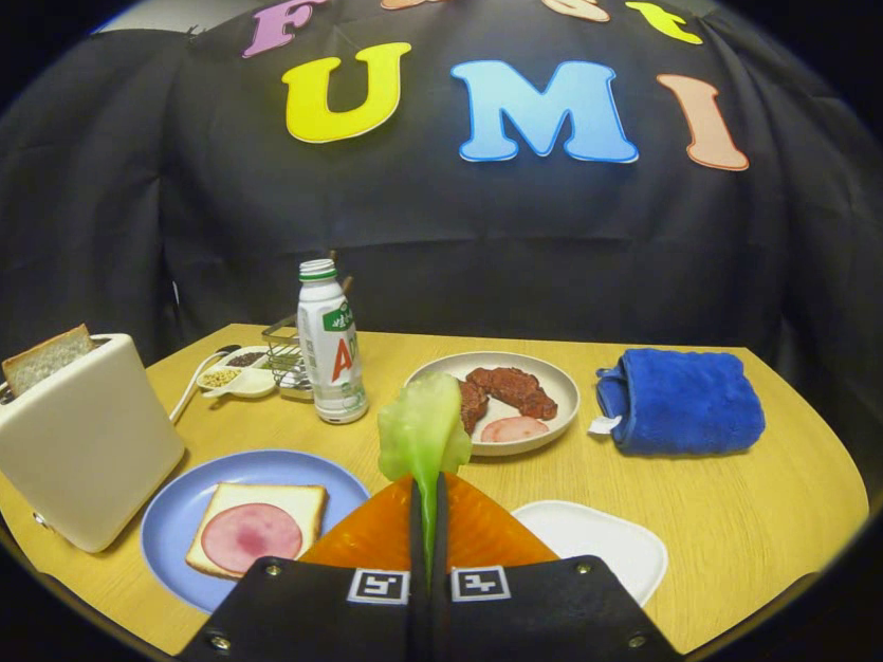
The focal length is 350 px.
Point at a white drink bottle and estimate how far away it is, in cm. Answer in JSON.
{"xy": [331, 344], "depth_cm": 36.5}
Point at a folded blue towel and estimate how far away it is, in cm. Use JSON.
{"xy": [678, 400], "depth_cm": 28.9}
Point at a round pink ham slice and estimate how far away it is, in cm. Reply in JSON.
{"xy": [253, 536], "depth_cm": 19.0}
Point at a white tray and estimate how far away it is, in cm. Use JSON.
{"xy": [596, 545], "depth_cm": 19.5}
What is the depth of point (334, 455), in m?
0.347
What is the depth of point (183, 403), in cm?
42.8
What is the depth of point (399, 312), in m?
0.754
